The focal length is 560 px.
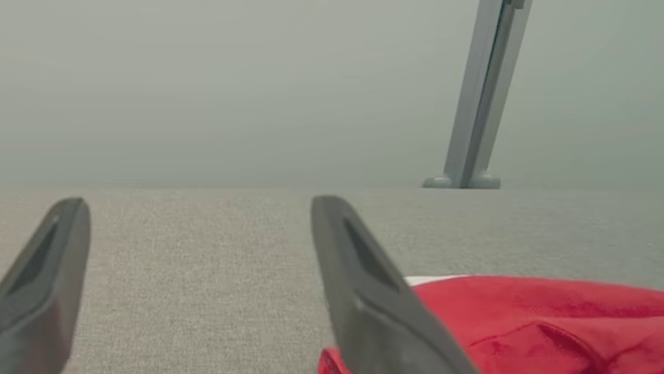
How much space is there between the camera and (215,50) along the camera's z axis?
0.696 meters

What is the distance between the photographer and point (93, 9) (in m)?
0.643

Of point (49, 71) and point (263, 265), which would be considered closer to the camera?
point (263, 265)

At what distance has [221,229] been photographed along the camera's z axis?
41.7 cm

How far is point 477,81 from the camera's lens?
0.789 meters

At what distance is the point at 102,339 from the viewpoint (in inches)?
11.61

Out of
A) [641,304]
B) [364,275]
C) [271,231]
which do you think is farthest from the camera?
[271,231]

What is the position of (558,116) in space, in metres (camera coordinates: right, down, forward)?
(0.303, -0.097, 0.839)

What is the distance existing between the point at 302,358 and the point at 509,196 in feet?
0.935

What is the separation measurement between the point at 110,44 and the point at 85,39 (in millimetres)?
32

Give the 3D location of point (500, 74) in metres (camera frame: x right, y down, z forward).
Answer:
(0.217, -0.148, 0.797)

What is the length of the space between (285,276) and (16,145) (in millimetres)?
533

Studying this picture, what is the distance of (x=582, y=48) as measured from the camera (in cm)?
79.6

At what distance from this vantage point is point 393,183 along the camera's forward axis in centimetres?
83.7

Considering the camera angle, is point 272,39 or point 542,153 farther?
point 542,153

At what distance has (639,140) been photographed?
87.5cm

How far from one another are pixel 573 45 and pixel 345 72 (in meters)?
0.296

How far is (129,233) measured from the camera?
0.398 meters

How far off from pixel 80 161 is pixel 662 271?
0.649 meters

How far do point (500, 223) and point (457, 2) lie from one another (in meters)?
0.371

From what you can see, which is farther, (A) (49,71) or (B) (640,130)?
(B) (640,130)

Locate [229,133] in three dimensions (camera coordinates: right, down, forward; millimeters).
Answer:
(-139, -73, 752)

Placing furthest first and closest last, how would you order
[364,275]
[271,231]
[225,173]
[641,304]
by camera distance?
[225,173]
[271,231]
[641,304]
[364,275]
